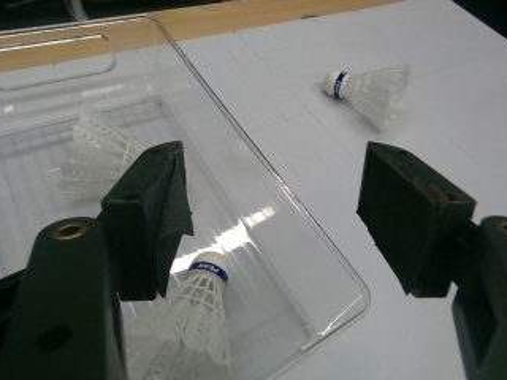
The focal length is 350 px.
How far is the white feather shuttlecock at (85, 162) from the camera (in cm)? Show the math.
True size: about 5.2 cm
Edges: (62, 193), (115, 125)
Size in pixels = sqrt((115 - 62)^2 + (193 - 125)^2) = 86 px
Distance = focal length * true size / size in pixels = 350 * 5.2 / 86 = 21.2 cm
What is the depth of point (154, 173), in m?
0.090
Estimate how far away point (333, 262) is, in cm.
16.8
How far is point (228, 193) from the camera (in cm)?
27.0
